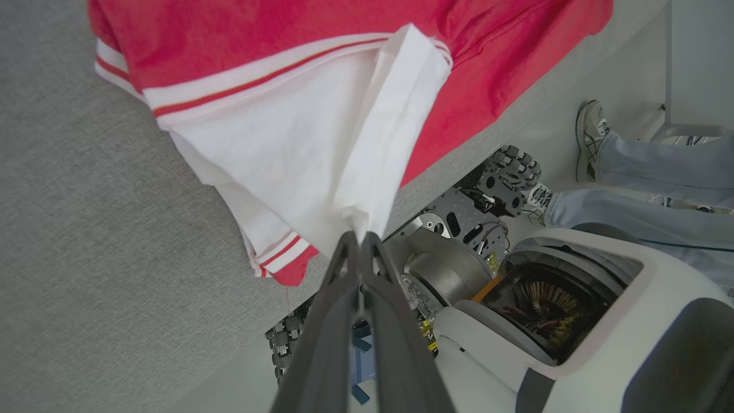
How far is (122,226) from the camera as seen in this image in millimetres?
149

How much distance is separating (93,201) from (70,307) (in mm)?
61

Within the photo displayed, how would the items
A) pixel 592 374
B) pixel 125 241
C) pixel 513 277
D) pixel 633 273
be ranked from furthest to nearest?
pixel 513 277
pixel 633 273
pixel 592 374
pixel 125 241

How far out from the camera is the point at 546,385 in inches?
8.39

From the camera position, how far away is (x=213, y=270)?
176 mm

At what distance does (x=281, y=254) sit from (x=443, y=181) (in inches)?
6.62

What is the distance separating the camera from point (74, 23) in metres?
0.12

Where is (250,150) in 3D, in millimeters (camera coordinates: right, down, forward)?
(-60, -34, 142)

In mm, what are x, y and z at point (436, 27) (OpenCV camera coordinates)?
(46, -132, 194)

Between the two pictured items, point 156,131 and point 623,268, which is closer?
point 156,131

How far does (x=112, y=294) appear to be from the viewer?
0.500 ft

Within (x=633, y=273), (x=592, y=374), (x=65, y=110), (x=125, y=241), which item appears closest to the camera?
(x=65, y=110)

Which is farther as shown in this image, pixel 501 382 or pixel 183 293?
pixel 501 382

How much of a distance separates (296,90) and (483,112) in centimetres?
16.9

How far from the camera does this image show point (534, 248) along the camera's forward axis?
13.34 inches

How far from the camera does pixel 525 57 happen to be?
0.23 meters

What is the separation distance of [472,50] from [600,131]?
0.92 m

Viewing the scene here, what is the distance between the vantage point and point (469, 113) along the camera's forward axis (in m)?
0.24

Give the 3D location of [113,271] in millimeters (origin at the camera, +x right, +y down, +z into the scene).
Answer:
(-143, 31, 151)

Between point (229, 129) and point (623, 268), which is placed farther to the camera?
point (623, 268)

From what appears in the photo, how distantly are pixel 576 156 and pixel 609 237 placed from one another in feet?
2.67

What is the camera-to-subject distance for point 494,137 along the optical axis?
295mm

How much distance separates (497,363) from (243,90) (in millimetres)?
291
